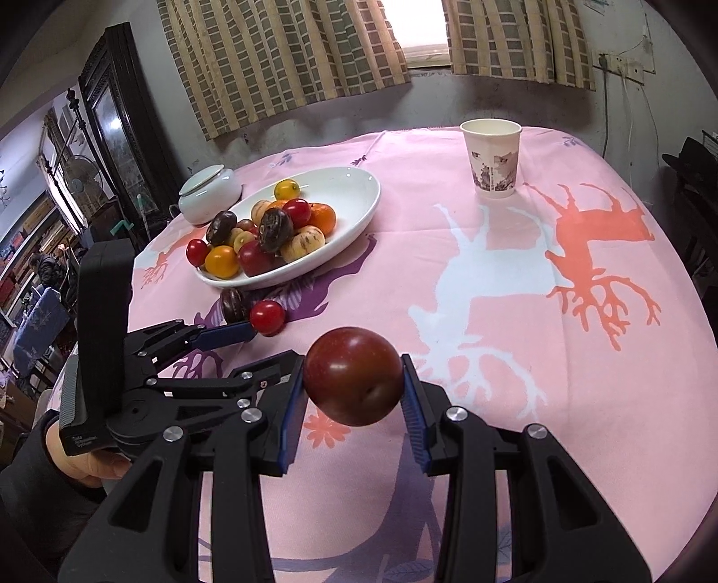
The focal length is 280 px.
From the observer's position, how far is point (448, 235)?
0.257 meters

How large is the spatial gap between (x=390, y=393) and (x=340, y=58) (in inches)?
38.21

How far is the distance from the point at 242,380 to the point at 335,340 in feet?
0.270

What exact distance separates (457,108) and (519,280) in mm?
859

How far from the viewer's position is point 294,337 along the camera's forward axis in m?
0.225

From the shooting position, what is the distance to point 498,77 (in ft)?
1.760

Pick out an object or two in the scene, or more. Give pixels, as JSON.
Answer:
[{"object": "white electrical socket", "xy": [621, 62]}, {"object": "standing fan", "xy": [85, 172]}, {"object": "tall dark wooden cabinet", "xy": [112, 120]}, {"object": "small window", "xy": [419, 27]}]

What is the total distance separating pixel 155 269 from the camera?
40.9 centimetres

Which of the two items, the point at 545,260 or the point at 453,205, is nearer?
the point at 545,260

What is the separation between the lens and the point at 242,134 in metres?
1.038

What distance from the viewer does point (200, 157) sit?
1.181m

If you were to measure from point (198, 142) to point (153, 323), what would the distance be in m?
1.281

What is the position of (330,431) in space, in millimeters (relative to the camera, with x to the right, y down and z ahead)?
(-16, 89, 162)

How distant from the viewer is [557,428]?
0.374ft

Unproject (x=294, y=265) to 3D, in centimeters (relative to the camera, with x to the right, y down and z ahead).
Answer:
(-5.3, -2.4, 23.5)

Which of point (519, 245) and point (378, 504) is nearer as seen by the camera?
point (378, 504)

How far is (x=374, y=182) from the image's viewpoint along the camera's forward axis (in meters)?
0.314

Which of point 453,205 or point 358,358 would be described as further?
point 453,205
